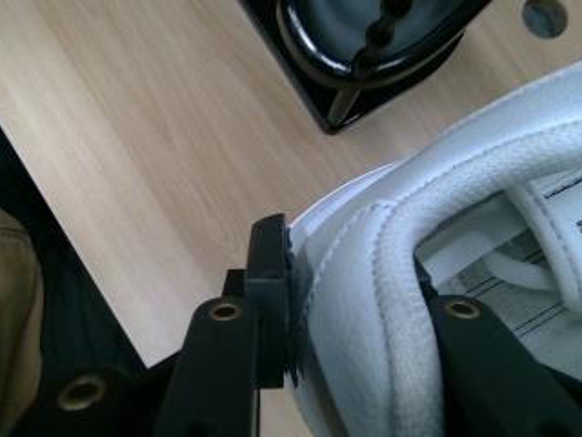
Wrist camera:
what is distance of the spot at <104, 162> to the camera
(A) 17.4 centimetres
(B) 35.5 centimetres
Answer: B
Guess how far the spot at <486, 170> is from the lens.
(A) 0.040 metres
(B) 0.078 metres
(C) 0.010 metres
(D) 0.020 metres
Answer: B
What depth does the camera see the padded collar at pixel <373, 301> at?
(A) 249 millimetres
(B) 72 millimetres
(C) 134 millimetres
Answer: B
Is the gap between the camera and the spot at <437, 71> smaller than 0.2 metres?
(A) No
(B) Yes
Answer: A
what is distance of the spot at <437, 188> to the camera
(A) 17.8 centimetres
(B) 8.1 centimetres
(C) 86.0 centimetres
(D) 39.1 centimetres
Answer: B
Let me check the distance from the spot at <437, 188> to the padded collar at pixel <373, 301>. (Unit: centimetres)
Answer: 2.7 centimetres
